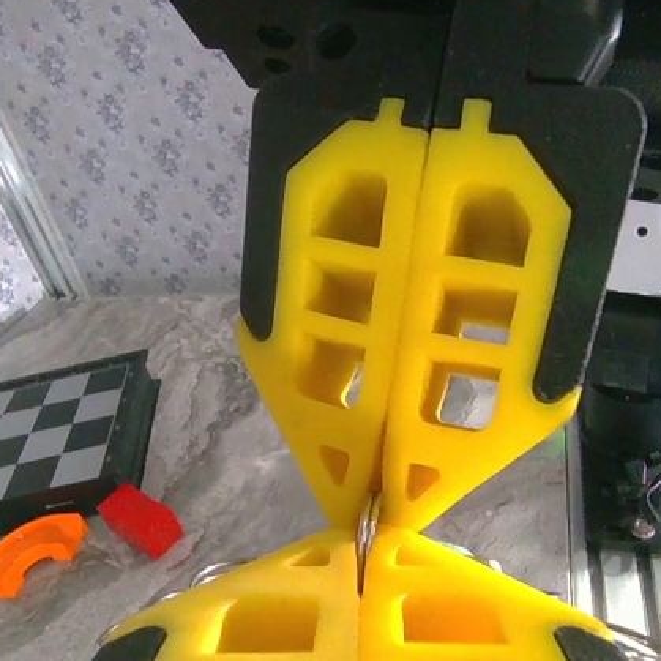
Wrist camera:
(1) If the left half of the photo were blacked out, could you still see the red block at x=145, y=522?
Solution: No.
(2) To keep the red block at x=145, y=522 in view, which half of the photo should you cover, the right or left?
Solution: Right.
